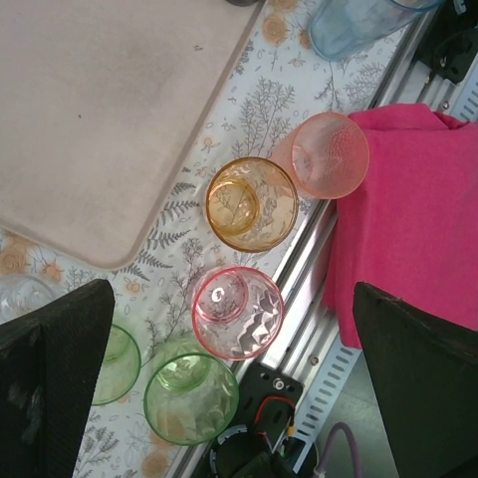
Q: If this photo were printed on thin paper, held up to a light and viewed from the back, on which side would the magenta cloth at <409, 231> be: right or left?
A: Left
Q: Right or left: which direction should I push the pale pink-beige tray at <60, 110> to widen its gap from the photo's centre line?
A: Left
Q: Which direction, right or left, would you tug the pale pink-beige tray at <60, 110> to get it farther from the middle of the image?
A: Left
